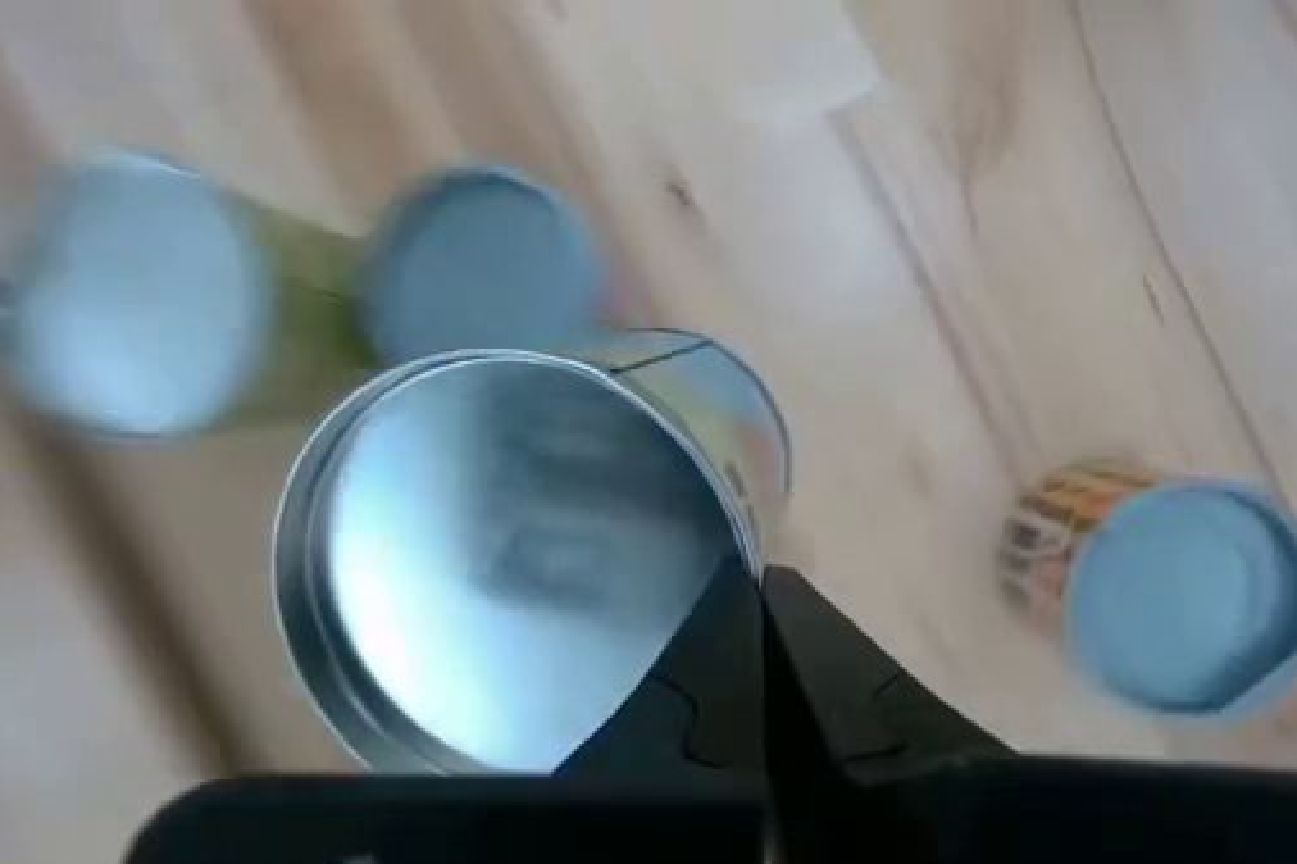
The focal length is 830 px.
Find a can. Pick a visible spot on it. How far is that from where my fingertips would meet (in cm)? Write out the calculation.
Where the fingertips would meet: pixel (739, 608), depth ≈ 10.9 cm
Can: pixel (1159, 562), depth ≈ 21.3 cm
Forward = object depth - fingertip depth = 21.3 - 10.9 = 10.4 cm
Right of the fingertips ≈ 11.9 cm
Down from the fingertips ≈ 0.6 cm
Total distance = sqrt(forward^2 + right^2 + down^2) = sqrt(10.4^2 + 11.9^2 + 0.6^2) = 15.8 cm
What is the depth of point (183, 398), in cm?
19.0
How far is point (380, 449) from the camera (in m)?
0.12
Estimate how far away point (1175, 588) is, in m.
0.21
